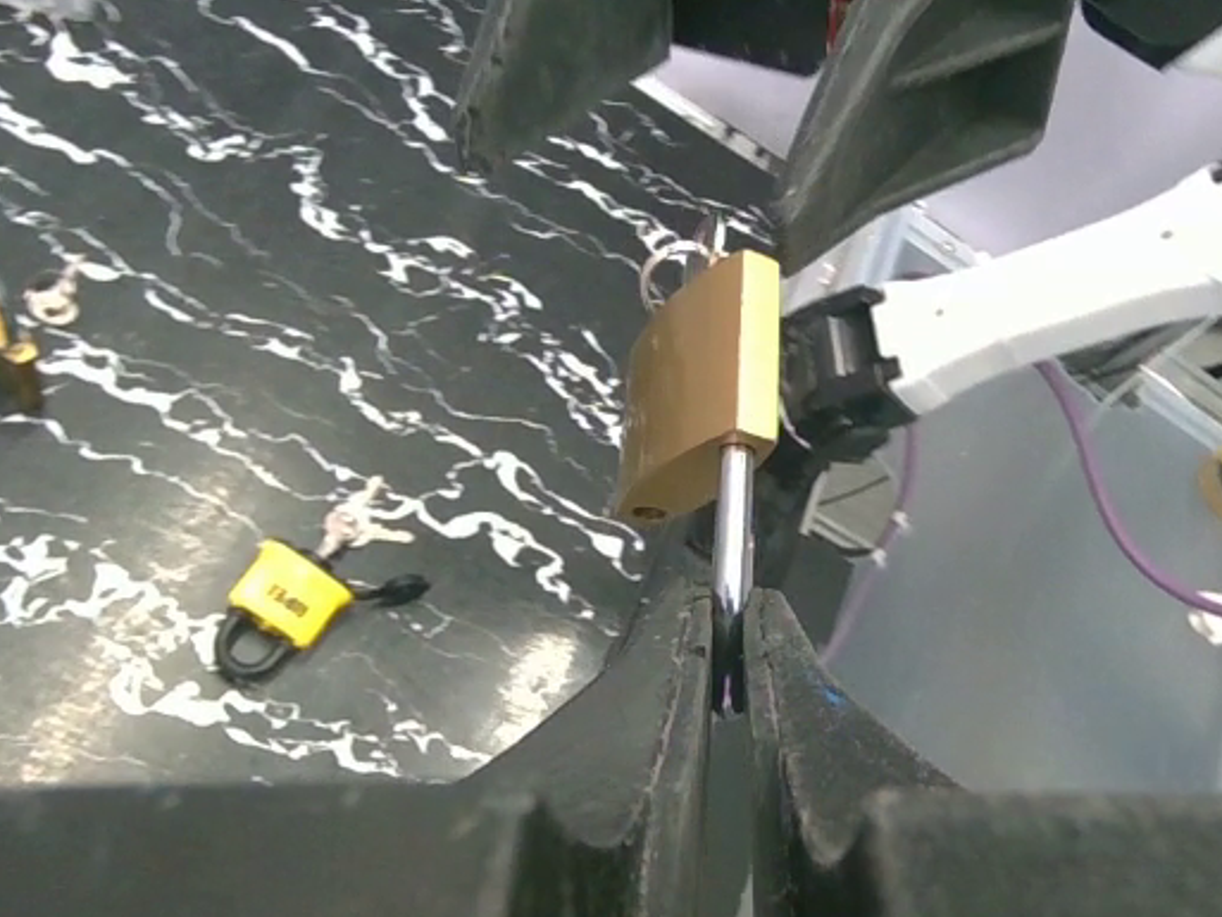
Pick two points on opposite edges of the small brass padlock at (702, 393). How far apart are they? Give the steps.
Actual span ≈ 3.8 cm
Edges: (694, 508), (713, 263)
Apparent span = sqrt((713 - 694)^2 + (508 - 263)^2) = 246 px
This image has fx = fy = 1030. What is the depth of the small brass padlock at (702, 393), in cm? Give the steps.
Distance from the camera = focal length * actual span / apparent span = 1030 * 3.8 / 246 = 15.9 cm
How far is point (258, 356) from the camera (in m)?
0.562
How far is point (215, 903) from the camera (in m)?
0.031
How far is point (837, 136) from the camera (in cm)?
16.6
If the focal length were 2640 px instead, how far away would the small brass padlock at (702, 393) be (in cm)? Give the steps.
Distance from the camera = focal length * actual span / apparent span = 2640 * 3.8 / 246 = 40.8 cm
